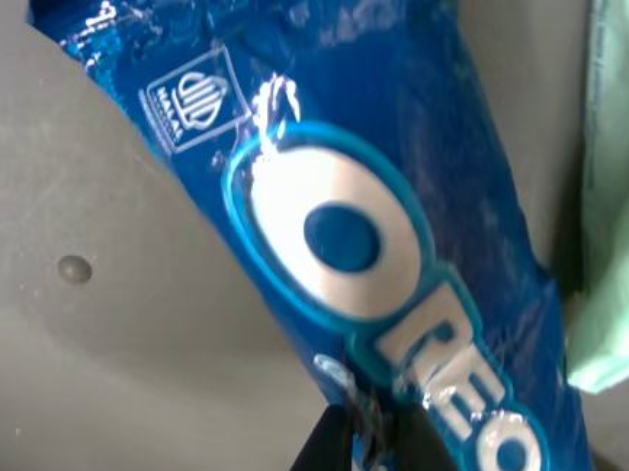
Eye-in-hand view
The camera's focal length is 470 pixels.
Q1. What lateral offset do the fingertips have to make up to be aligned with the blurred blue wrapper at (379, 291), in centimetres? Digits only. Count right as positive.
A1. 0.3

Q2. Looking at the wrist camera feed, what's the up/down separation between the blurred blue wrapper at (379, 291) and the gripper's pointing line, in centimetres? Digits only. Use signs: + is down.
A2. -3.5

